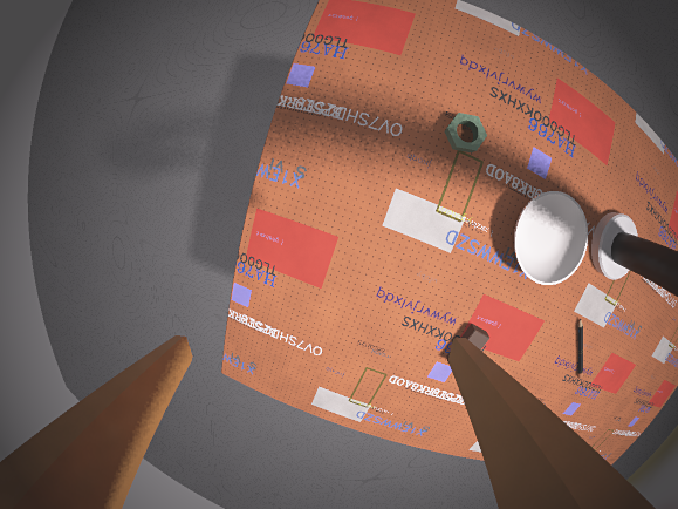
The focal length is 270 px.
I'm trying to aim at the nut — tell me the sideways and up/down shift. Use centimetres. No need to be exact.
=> right 15, then up 12
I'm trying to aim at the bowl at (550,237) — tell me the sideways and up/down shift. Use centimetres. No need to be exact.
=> right 27, then up 1
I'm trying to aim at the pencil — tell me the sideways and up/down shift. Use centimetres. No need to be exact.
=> right 37, then down 14
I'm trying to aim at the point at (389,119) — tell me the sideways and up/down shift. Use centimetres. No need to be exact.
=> right 6, then up 13
